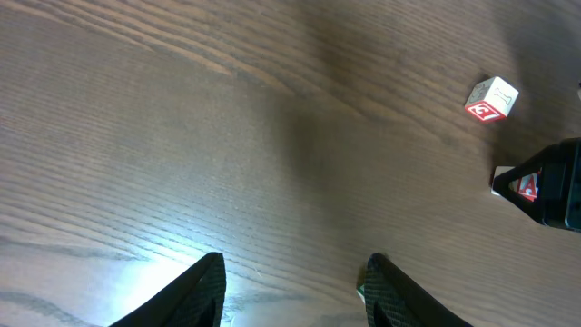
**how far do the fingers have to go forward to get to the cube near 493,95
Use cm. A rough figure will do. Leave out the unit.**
22

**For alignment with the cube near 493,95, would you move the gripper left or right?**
right

